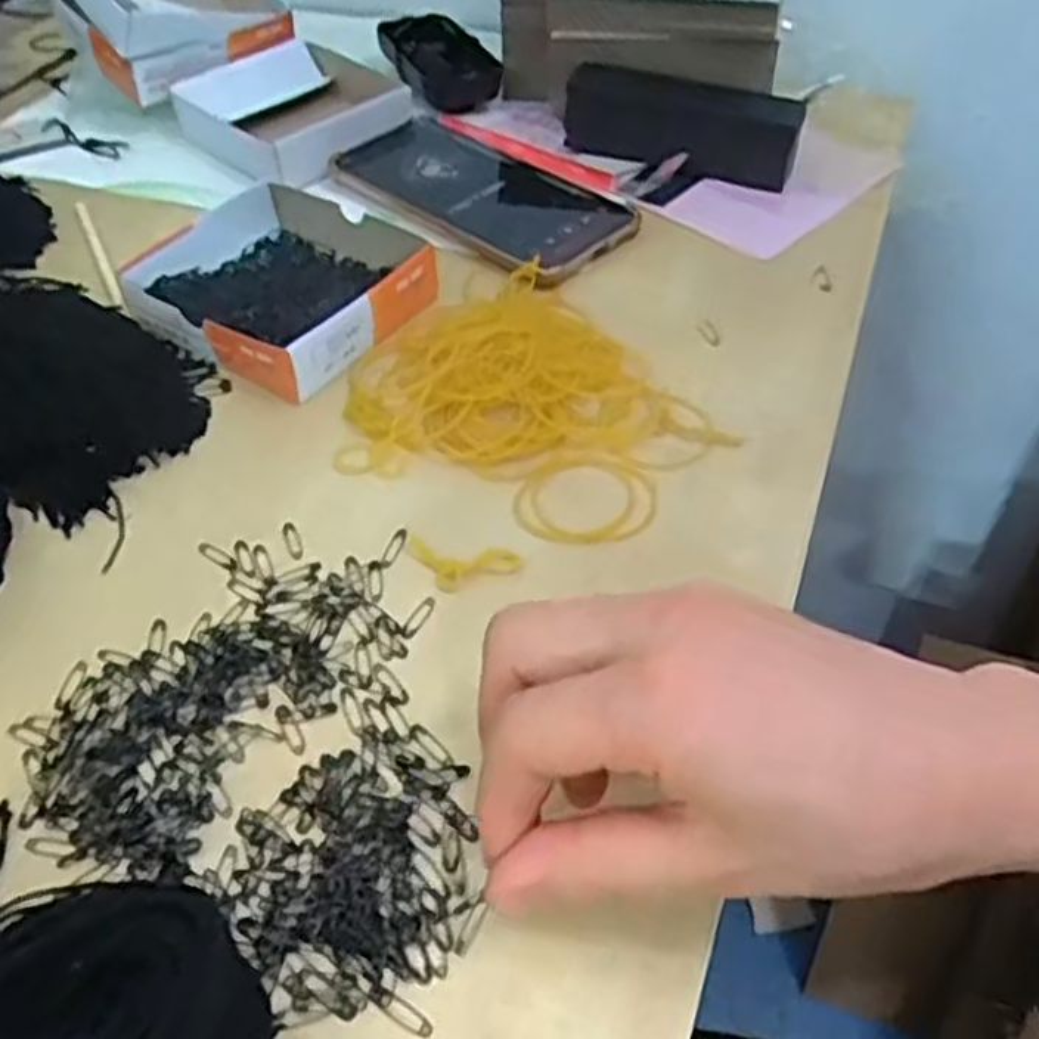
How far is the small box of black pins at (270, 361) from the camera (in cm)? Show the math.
Edge pixels: (119, 277), (437, 289)
Real size parallel to the image plane ~ 14.9 cm
Size in pixels = sqrt((437 - 119)**2 + (289 - 277)**2) = 318 px
Focal length ~ 1010 px
Depth = focal length * real size / size in pixels = 1010 * 14.9 / 318 = 47.3 cm
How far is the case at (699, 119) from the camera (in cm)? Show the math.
Edge pixels: (564, 102), (797, 150)
Real size parallel to the image plane ~ 13.2 cm
Size in pixels = sqrt((797 - 564)**2 + (150 - 102)**2) = 238 px
Depth = focal length * real size / size in pixels = 1010 * 13.2 / 238 = 56.0 cm
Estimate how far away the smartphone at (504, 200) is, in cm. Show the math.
Edge pixels: (359, 145), (604, 253)
Real size parallel to the image plane ~ 14.3 cm
Size in pixels = sqrt((604 - 359)**2 + (253 - 145)**2) = 268 px
Depth = focal length * real size / size in pixels = 1010 * 14.3 / 268 = 53.9 cm
